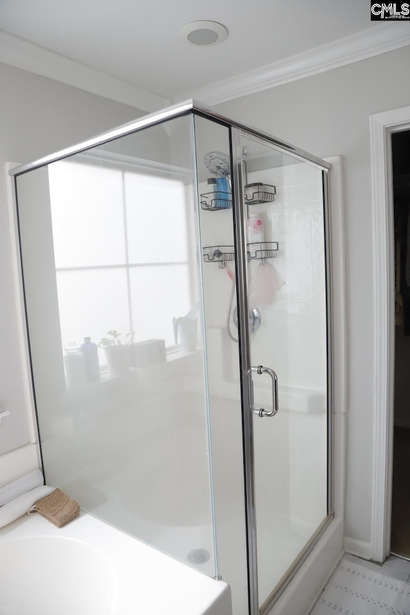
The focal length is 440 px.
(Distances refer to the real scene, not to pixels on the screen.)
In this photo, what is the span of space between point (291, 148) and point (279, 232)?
0.33m

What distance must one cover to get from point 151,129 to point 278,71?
3.81 feet

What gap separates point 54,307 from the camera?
1.76m

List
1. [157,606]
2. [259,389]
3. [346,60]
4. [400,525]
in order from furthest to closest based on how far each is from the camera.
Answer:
[400,525] > [346,60] > [259,389] > [157,606]

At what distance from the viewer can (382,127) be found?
1.91 m

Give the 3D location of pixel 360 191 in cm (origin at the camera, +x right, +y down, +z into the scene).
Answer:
(72, -53, 201)

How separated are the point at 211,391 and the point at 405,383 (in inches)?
115

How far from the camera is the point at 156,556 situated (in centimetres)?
148

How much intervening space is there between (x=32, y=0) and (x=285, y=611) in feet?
7.89

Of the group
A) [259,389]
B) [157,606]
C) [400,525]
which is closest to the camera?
[157,606]

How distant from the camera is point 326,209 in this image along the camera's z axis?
2039 mm

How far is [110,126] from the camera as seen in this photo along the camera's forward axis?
2.29 m

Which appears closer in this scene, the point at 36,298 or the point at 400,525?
the point at 36,298

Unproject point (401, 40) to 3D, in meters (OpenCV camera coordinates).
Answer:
(0.82, -1.11, 1.81)

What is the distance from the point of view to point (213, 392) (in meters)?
1.27

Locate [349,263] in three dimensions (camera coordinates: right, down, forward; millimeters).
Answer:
(690, -210, 2080)

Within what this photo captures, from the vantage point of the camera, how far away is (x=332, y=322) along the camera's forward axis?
6.95 ft

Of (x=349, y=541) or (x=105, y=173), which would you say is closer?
(x=105, y=173)

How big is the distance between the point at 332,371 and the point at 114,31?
178 centimetres

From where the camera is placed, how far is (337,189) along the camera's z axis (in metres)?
2.03

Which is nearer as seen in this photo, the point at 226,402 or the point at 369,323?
the point at 226,402

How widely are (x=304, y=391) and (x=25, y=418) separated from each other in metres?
1.24

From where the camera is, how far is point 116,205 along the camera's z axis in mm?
1432
